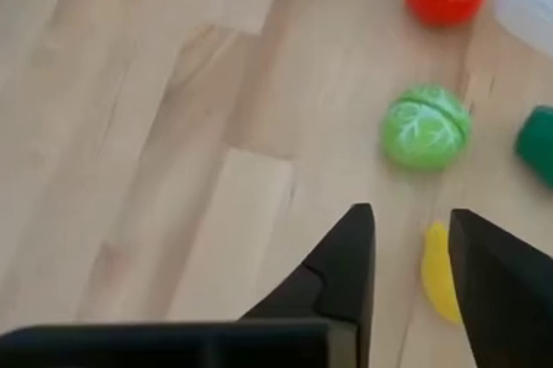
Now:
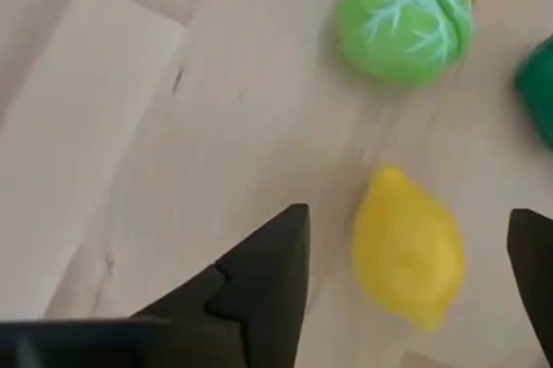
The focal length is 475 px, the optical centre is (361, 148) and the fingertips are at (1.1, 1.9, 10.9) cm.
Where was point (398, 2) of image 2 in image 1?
[415, 118]
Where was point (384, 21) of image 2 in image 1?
[409, 131]
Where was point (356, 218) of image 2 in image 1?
[422, 263]
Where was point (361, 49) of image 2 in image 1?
[400, 151]
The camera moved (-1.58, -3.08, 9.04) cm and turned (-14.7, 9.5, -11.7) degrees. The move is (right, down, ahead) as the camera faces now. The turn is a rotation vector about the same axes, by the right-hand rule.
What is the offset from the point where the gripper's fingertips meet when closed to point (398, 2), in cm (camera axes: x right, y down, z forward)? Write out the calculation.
Match in image 1: (415, 118)
Lens distortion: small
Corrected for the turn = (415, 118) rotated by (14.7, -9.5, 11.7) degrees = (355, -4)
Shift in x = 355 - 398 = -43 px
Pixels from centre = 355 - 361 = -6 px
Depth = (focal length * move right - pixels from centre * move ahead) / shift = (475 * (-1.58) - (-6) * 9.04) / (-43) = (-750.5 - (-54.24)) / (-43) = -696.26 / (-43) = 16.2 cm
Right of the camera = (x - centre x) * depth / focal length = (398 - 361) * 16.2 / 475 = 1.3 cm
Down from the camera = (y - centre y) * depth / focal length = (2 - 148) * 16.2 / 475 = -5.0 cm
Offset = (right, down, depth) - fingertips = (1.3, -5.0, 16.2) - (1.1, 1.9, 10.9) = (0.2, -6.9, 5.3) cm
Between the fingers? no
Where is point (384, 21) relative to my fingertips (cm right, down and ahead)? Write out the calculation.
Match in image 1: (409, 131)
Lens distortion: small
Corrected for the turn = (409, 131) rotated by (14.7, -9.5, 11.7) degrees = (346, 8)
Shift in x = 346 - 384 = -38 px
Pixels from centre = 346 - 361 = -15 px
Depth = (focal length * move right - pixels from centre * move ahead) / shift = (475 * (-1.58) - (-15) * 9.04) / (-38) = (-750.5 - (-135.6)) / (-38) = -614.9 / (-38) = 16.2 cm
Right of the camera = (x - centre x) * depth / focal length = (384 - 361) * 16.2 / 475 = 0.8 cm
Down from the camera = (y - centre y) * depth / focal length = (21 - 148) * 16.2 / 475 = -4.3 cm
Offset = (right, down, depth) - fingertips = (0.8, -4.3, 16.2) - (1.1, 1.9, 10.9) = (-0.3, -6.2, 5.3) cm
Between the fingers? no
